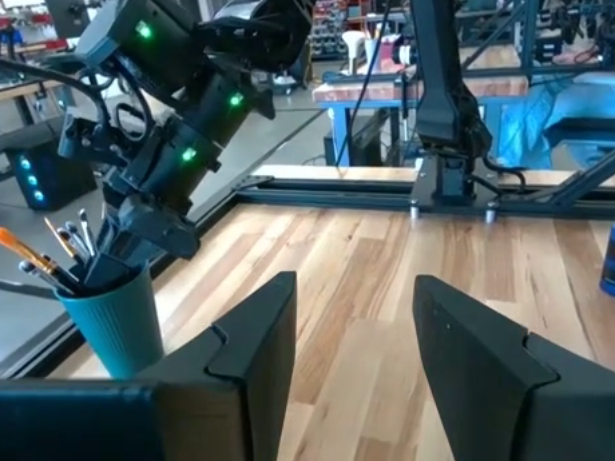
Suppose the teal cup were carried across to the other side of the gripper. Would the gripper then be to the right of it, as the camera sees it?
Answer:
no
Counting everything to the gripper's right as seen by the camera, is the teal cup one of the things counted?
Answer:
no
